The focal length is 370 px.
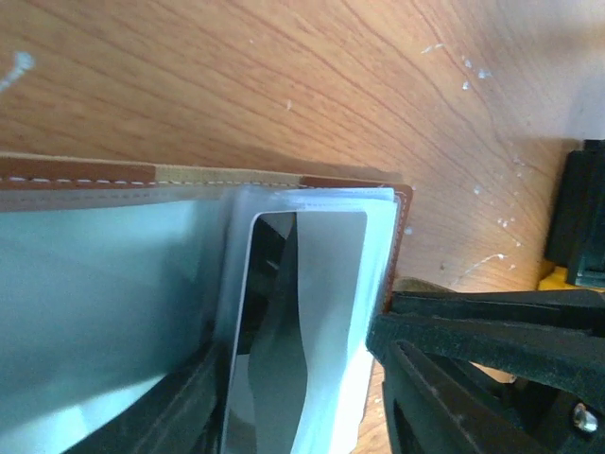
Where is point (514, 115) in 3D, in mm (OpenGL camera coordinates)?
(126, 66, -214)

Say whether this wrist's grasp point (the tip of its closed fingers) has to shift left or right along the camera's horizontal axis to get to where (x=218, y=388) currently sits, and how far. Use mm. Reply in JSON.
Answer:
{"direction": "left", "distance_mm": 21}

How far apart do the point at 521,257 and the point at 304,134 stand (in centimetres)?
25.8

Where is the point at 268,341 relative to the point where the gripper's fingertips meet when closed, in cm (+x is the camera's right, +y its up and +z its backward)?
(-1.0, 0.4, -0.6)

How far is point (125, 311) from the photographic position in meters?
0.080

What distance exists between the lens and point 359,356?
0.452 feet

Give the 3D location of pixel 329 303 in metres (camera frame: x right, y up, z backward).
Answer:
(0.010, -0.024, -0.118)

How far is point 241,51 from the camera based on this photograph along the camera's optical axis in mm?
86

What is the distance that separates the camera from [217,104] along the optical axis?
85mm

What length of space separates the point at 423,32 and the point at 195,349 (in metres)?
0.131

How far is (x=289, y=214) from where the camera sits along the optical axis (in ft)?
0.318

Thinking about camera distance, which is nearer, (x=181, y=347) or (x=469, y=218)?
(x=181, y=347)

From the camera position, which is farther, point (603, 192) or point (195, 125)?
point (603, 192)

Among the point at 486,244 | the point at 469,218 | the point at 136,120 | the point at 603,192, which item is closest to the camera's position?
the point at 136,120

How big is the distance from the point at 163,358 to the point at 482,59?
181 mm

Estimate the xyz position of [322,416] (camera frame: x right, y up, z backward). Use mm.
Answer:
(8, -65, -127)

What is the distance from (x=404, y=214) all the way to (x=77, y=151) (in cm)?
11.6

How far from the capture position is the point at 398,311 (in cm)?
14.9

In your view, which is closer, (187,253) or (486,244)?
(187,253)

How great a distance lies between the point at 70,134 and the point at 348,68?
7.9 centimetres

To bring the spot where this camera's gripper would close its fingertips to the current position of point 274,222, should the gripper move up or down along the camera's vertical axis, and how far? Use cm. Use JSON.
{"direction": "up", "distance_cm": 3.6}

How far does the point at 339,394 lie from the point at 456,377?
0.150ft

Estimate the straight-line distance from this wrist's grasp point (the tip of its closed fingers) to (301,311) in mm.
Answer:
17

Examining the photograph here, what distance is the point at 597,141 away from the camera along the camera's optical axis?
31.5 centimetres

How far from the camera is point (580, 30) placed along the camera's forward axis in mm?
262

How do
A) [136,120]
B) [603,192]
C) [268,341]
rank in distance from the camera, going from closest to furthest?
[136,120] → [268,341] → [603,192]

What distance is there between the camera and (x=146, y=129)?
0.076 meters
